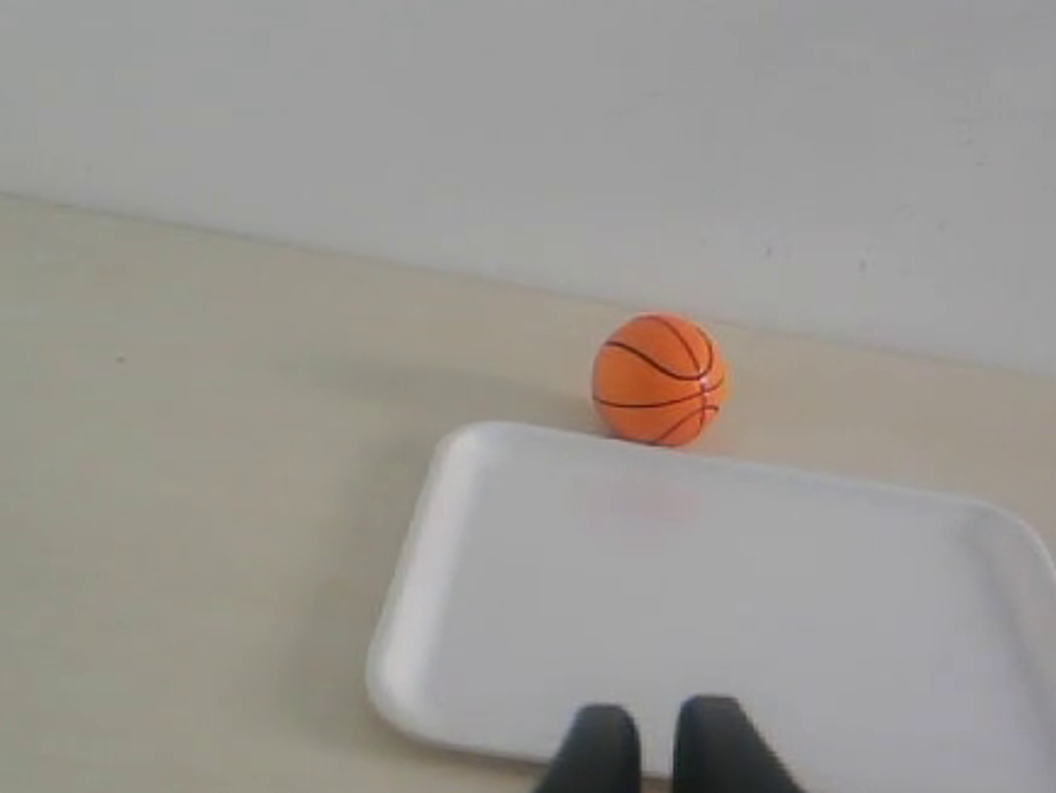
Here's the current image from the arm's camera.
true distance the white tray at column 891, row 625 to the orange ball at column 657, row 379 = 14.4 centimetres.
the orange ball grasp width = 5.8 centimetres.
the orange ball depth value = 51.2 centimetres.
